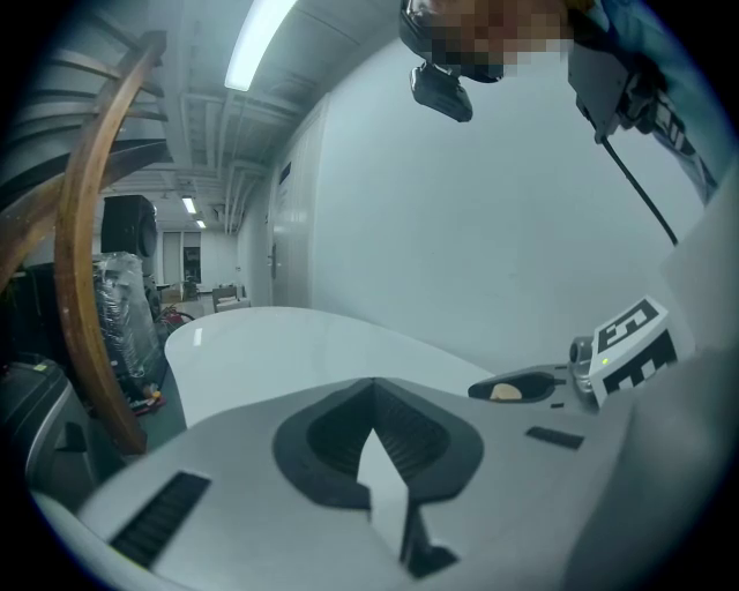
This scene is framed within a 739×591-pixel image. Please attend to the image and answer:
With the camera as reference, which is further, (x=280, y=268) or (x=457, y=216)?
(x=280, y=268)

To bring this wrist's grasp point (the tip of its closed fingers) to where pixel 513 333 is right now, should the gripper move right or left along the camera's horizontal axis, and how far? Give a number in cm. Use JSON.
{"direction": "right", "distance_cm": 30.6}

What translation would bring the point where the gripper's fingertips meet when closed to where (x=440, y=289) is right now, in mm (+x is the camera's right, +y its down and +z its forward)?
(176, -66, 330)

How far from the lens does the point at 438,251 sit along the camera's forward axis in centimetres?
43.5

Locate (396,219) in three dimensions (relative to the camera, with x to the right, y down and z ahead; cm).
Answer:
(8.2, -23.4, 51.9)

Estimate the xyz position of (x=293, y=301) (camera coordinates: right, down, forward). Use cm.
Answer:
(-56.3, 5.7, 121.8)

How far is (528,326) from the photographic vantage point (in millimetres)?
293

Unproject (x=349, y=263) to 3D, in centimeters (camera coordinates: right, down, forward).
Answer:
(-8.8, -12.6, 70.9)

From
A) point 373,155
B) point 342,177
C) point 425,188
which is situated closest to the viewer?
point 425,188

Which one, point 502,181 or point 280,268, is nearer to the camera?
point 502,181

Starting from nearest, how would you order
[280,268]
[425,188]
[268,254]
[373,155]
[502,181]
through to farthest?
1. [502,181]
2. [425,188]
3. [373,155]
4. [280,268]
5. [268,254]

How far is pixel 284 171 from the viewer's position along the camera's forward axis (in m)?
1.29

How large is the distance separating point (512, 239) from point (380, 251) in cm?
38.7

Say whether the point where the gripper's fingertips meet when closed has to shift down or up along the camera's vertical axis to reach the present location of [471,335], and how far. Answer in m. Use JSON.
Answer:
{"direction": "down", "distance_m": 0.048}

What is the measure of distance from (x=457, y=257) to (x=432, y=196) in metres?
0.18

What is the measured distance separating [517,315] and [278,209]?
5.805 ft

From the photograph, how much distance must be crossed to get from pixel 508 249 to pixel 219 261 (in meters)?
4.24

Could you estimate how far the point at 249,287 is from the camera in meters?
2.51

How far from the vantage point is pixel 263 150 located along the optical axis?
1420mm

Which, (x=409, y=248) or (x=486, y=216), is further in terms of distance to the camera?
(x=409, y=248)

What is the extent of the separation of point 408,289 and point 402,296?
0.03 metres

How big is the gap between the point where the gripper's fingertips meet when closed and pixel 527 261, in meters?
0.38

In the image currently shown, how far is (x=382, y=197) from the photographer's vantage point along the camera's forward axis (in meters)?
0.55

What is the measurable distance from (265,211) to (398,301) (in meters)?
2.04

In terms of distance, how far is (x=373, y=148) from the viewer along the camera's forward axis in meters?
0.56

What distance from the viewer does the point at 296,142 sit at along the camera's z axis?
1111 millimetres

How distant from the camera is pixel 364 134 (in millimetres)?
580
